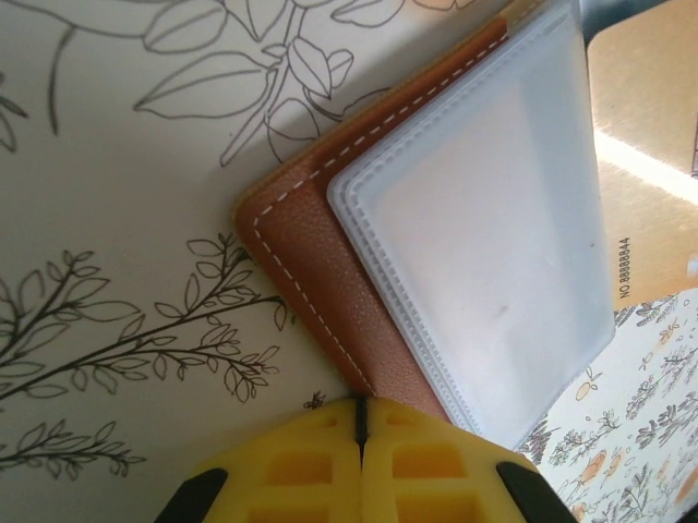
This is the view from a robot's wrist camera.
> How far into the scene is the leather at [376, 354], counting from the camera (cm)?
Estimated at 8.5 cm.
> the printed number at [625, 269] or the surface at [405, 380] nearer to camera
The nearer one is the surface at [405, 380].
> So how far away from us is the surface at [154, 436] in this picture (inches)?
About 2.7 in from the camera.
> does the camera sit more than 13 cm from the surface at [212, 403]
Nope
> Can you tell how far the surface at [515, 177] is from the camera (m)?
The camera is 0.085 m from the surface at [515, 177].
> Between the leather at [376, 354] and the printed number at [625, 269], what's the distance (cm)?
They're about 8.6 cm apart.
